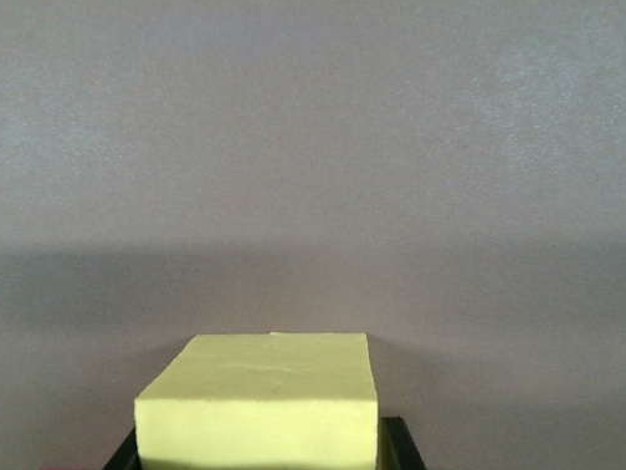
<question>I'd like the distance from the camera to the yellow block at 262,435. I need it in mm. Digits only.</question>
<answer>118</answer>
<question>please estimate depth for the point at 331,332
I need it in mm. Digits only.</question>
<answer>179</answer>
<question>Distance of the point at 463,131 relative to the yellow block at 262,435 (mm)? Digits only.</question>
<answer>121</answer>
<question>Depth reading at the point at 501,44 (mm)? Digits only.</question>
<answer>168</answer>
